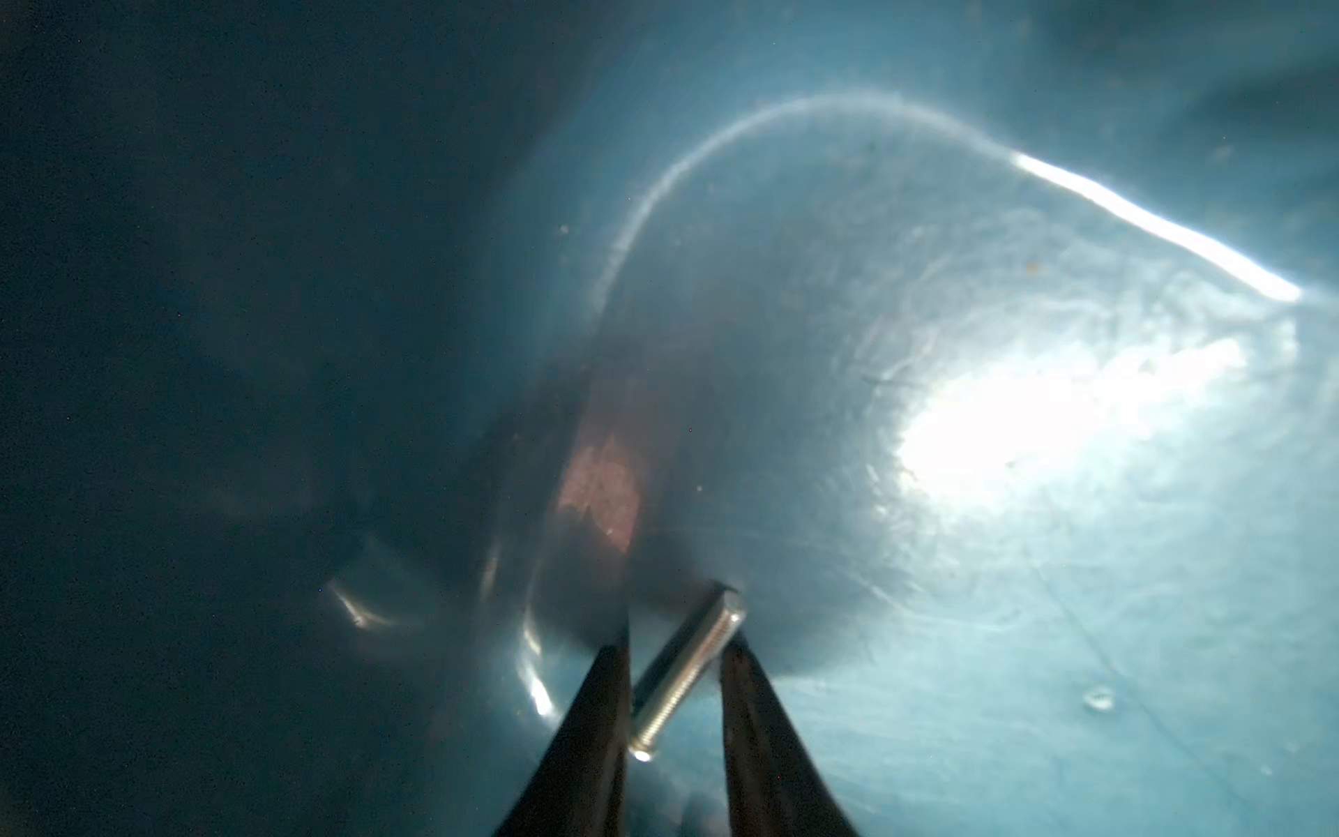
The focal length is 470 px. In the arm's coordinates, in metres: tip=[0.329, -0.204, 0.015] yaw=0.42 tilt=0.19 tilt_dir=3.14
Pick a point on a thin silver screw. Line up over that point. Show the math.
Thin silver screw: at (727, 612)
Where the gripper would land: (672, 670)
Offset right in the picture ~ 0.010 m
Offset up in the picture ~ 0.016 m
Picture right, in the arm's axes = (cos(yaw), sin(yaw)) = (cos(0.42), sin(0.42)) = (0.913, 0.408)
Picture up, in the arm's axes = (-sin(yaw), cos(yaw)) = (-0.408, 0.913)
Move = offset right * picture right + offset up * picture up = 0.010 * (0.913, 0.408) + 0.016 * (-0.408, 0.913) = (0.003, 0.019) m
New position = tip + move = (0.329, -0.204) + (0.003, 0.019) = (0.332, -0.185) m
Distance to move = sqrt(0.003**2 + 0.019**2) = 0.019 m
Lined up already (within 0.02 m)? 0.019 < 0.02, so yes
